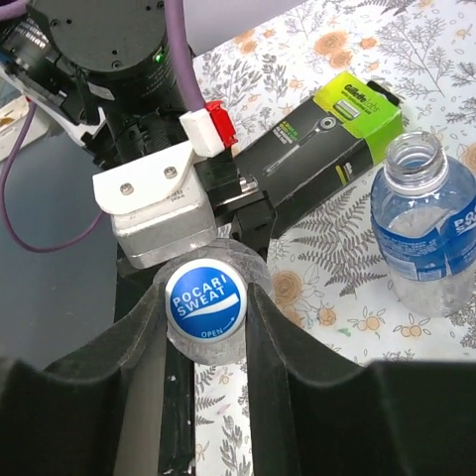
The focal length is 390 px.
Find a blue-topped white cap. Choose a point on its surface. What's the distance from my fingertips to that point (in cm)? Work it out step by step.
Where the fingertips would meet: at (208, 292), depth ~ 14.9 cm
Blue-topped white cap: at (206, 295), depth ~ 13.1 cm
Forward = object depth - fingertip depth = 13.1 - 14.9 = -1.8 cm
Right of the fingertips ~ -0.1 cm
Down from the fingertips ~ -0.1 cm
Straight-line distance = sqrt(forward**2 + right**2 + down**2) = sqrt((-1.8)**2 + (-0.1)**2 + (-0.1)**2) = 1.8 cm
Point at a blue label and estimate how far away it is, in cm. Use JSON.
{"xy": [444, 252], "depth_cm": 23.6}
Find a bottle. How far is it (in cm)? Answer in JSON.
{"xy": [426, 207], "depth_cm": 21.3}
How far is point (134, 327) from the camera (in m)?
0.098
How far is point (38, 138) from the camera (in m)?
0.862
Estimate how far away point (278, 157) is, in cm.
44.1
